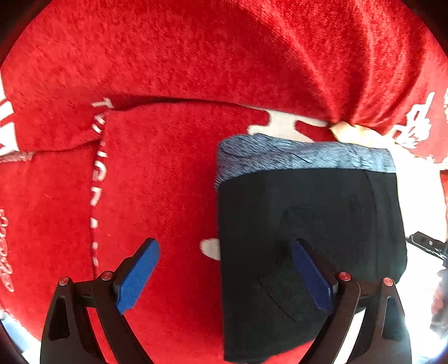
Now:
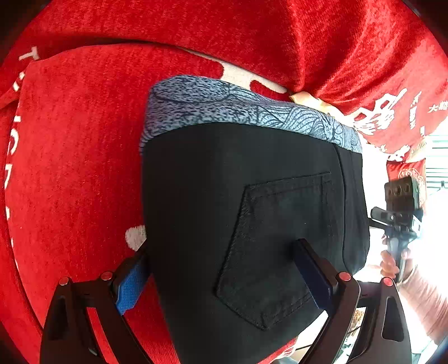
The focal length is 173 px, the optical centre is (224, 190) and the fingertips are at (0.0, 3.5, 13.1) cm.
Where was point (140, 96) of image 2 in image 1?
[210, 145]
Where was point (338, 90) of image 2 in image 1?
[370, 115]
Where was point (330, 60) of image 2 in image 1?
[353, 92]
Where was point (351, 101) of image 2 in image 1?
[384, 121]
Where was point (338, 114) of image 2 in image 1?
[376, 136]
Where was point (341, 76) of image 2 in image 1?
[368, 101]
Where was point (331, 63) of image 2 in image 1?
[354, 95]
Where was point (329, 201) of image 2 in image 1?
[358, 220]
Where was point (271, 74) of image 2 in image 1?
[310, 113]
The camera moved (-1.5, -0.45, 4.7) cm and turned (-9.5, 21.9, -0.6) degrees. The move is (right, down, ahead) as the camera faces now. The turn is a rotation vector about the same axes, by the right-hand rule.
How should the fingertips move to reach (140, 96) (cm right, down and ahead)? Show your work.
Match in image 1: (210, 145)
Lens distortion: too large to triangulate
Depth ≈ 11.2 cm
Right of the camera ≈ -6.8 cm
Down from the camera ≈ -7.6 cm
From the fingertips = (right, down, depth) − fingertips = (-6.8, -7.6, 11.2) − (0.0, 3.5, 13.1) = (-6.8, -11.1, -1.9) cm
If I closed now, would that point be between the fingertips? no
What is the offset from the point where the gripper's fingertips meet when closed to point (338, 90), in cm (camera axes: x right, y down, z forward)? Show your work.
Match in image 1: (370, 115)
Lens distortion: too large to triangulate
Depth ≈ 17.4 cm
Right of the camera ≈ 15.9 cm
Down from the camera ≈ -14.0 cm
From the fingertips = (right, down, depth) − fingertips = (15.9, -14.0, 17.4) − (0.0, 3.5, 13.1) = (15.9, -17.5, 4.3) cm
If I closed now, would that point be between the fingertips? no
